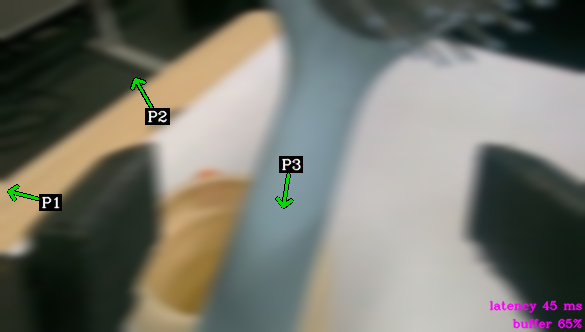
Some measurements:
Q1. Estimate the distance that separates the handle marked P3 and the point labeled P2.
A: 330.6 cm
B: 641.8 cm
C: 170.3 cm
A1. C: 170.3 cm

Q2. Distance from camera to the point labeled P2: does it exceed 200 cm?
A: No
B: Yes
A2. A: No

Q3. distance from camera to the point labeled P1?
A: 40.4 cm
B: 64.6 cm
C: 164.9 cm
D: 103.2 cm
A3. A: 40.4 cm

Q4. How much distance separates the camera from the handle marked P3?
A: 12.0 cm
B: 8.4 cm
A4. A: 12.0 cm

